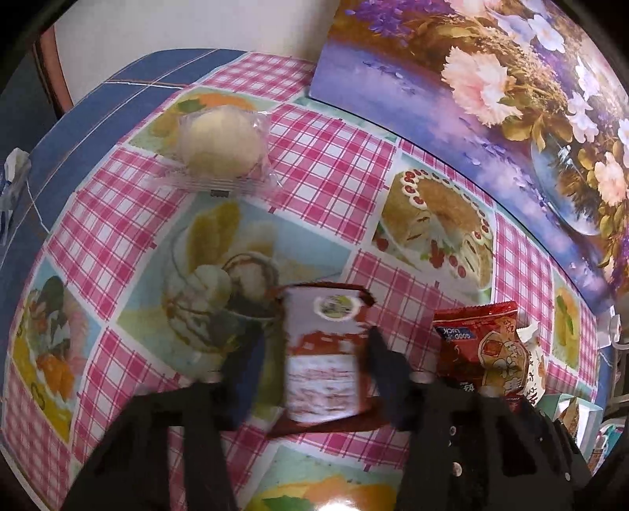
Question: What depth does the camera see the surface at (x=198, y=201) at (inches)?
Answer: About 6 inches.

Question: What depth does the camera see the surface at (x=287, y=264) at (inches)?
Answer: About 6 inches.

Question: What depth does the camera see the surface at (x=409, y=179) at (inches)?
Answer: About 7 inches.

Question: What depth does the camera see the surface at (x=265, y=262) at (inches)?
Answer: About 6 inches.

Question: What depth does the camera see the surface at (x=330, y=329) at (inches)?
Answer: About 4 inches.

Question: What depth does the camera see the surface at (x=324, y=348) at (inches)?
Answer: About 4 inches.

